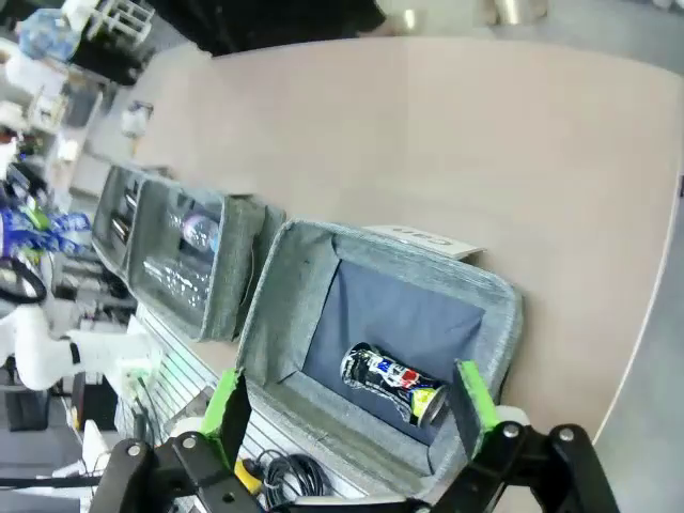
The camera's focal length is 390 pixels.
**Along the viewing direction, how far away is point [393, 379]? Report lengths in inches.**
15.1 inches.

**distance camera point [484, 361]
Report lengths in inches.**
14.2 inches.

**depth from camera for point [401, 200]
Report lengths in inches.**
18.5 inches.

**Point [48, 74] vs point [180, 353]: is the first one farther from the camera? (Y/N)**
Y.

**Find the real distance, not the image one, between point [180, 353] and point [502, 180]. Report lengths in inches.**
33.1 inches.

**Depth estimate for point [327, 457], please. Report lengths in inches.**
17.9 inches.

